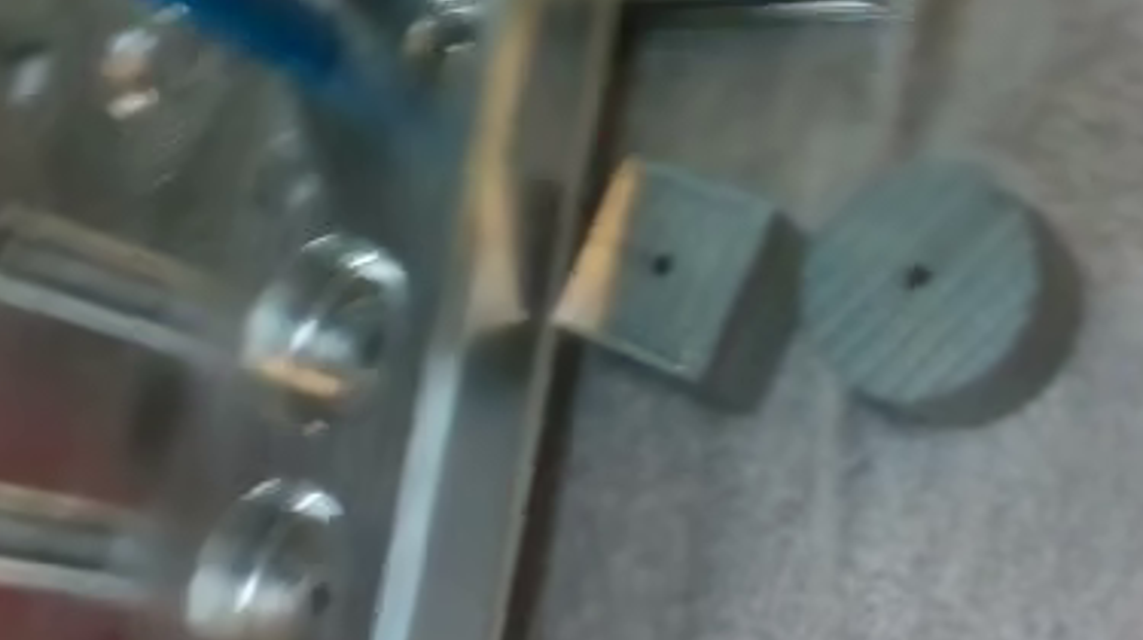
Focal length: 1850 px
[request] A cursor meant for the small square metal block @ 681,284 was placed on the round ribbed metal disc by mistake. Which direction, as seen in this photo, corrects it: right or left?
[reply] Left.
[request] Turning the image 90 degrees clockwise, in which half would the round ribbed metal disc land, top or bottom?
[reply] Bottom.
